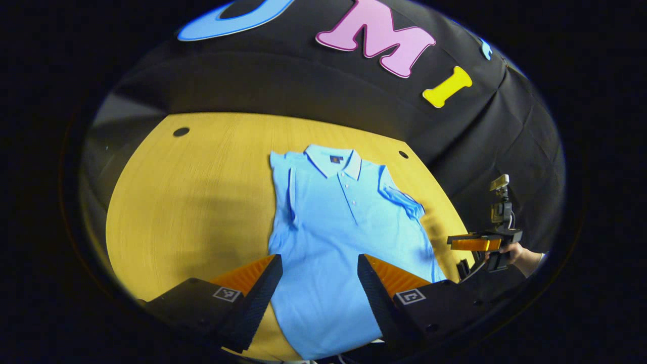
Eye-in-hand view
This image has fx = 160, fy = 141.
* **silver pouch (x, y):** silver pouch not found
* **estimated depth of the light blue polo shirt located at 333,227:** 11.3 inches
